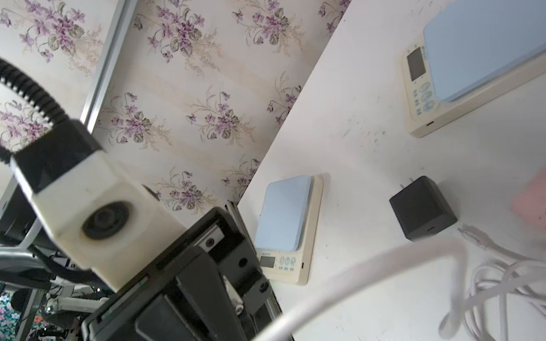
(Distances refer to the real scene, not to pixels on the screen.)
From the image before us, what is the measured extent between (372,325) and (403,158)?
0.200 metres

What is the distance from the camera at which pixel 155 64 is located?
633 millimetres

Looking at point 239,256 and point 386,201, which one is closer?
point 239,256

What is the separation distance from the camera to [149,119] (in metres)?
0.665

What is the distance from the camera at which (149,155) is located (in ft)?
2.274

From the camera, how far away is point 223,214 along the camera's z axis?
0.180 meters

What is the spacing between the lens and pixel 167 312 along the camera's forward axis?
13.6 cm

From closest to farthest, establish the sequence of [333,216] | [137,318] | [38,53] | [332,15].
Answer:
1. [137,318]
2. [333,216]
3. [38,53]
4. [332,15]

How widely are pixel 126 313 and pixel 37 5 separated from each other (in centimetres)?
62.8

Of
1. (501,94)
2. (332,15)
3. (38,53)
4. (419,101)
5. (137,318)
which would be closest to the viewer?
(137,318)

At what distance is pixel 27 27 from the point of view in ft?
1.729

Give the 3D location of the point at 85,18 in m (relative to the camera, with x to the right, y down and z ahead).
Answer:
(-0.360, -0.270, 0.556)

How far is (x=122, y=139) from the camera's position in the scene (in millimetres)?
657

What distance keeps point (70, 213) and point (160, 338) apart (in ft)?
0.243

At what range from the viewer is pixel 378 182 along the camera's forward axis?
0.420 meters

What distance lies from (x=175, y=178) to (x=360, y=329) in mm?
549

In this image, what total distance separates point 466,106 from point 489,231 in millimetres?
131

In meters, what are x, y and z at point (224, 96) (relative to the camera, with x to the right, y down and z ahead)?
(-0.118, -0.163, 0.711)

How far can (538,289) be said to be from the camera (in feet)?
0.818

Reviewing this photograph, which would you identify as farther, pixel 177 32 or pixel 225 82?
pixel 225 82

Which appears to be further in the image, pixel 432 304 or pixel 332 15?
pixel 332 15

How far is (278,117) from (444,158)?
1.543ft

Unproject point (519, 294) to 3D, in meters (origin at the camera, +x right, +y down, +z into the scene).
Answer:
(0.204, 0.098, 0.256)
